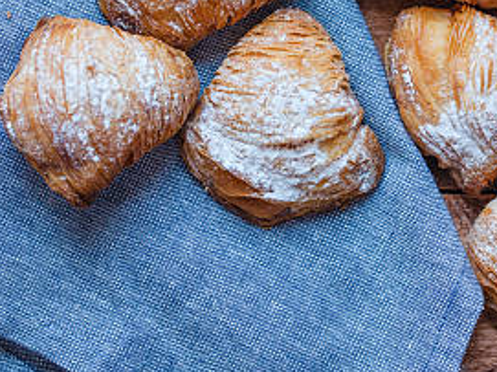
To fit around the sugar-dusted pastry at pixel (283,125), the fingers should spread 81 mm.
